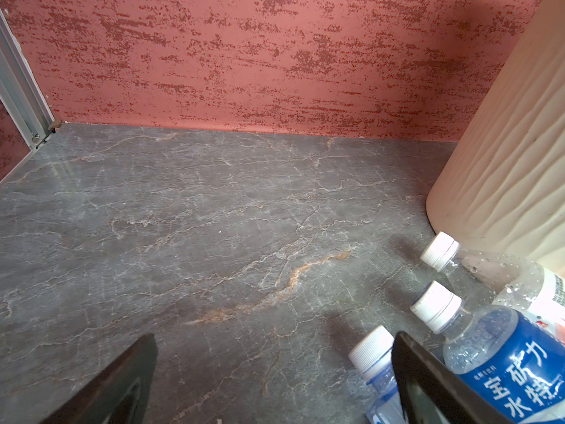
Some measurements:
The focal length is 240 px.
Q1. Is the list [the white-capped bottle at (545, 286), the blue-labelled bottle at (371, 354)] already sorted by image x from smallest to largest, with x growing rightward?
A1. no

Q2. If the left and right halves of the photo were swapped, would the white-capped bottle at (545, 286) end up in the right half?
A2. no

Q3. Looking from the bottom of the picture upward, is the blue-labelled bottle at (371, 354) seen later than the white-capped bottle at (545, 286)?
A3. no

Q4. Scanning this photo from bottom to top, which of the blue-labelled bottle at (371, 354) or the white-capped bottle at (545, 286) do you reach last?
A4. the white-capped bottle

